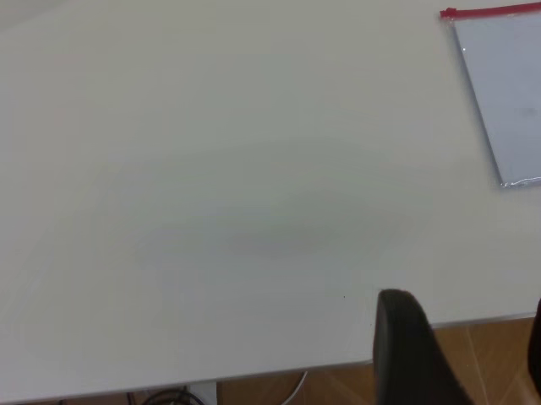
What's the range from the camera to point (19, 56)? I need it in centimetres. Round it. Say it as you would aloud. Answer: Sixty-one centimetres
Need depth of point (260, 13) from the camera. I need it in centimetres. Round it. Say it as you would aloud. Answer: Sixty-two centimetres
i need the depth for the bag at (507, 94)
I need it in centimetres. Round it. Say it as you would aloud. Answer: Fifty-five centimetres
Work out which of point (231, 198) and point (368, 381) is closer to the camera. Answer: Point (231, 198)
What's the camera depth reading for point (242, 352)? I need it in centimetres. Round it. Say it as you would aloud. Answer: Forty-six centimetres
